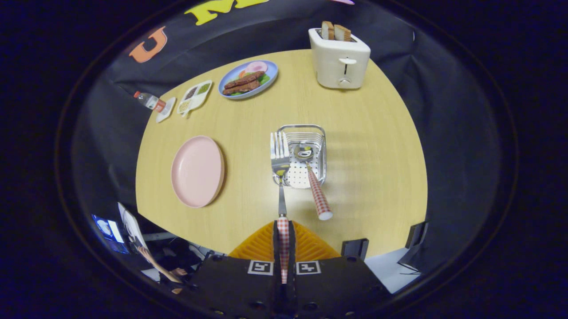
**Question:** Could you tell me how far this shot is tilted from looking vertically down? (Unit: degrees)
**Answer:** 17

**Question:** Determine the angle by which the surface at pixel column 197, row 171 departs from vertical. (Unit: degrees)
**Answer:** 88

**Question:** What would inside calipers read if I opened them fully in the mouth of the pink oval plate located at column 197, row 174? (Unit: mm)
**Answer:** 196

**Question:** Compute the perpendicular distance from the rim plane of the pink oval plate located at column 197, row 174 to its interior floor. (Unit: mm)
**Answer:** 22

